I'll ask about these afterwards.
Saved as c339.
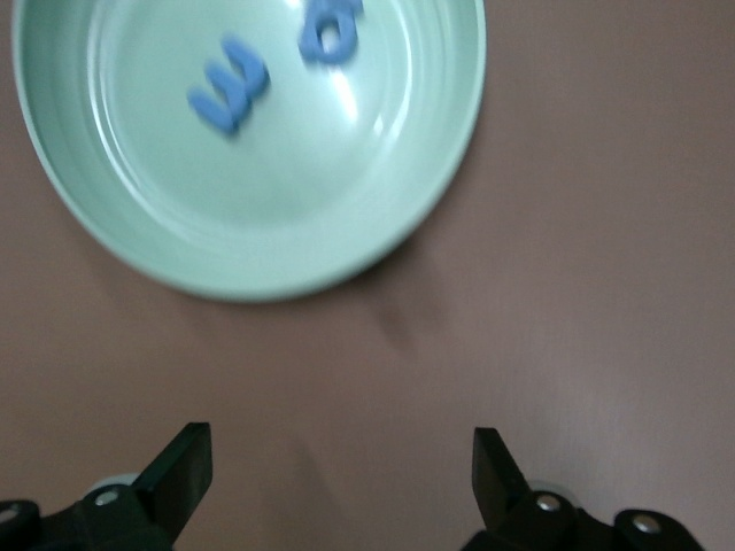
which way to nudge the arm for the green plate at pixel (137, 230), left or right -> left
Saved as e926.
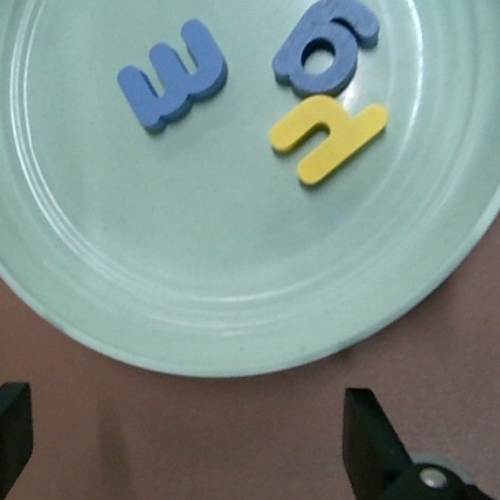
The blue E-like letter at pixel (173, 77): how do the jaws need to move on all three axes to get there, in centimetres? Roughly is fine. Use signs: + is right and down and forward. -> (-1, -11, +3)
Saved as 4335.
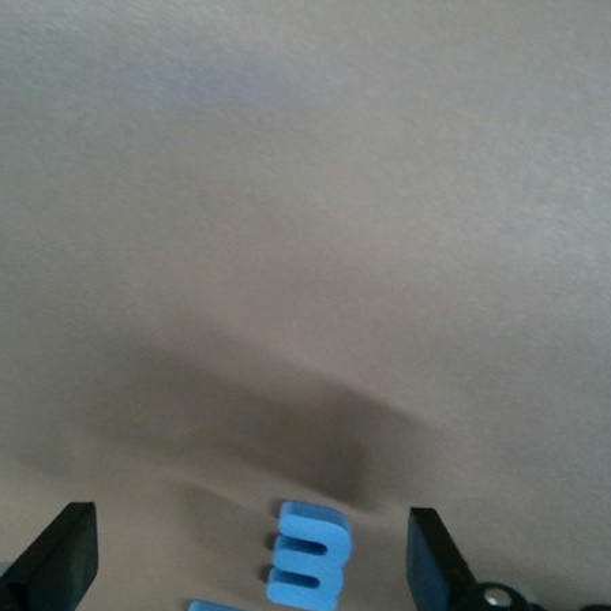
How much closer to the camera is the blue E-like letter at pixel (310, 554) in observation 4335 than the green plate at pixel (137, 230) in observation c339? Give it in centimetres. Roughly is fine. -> 3
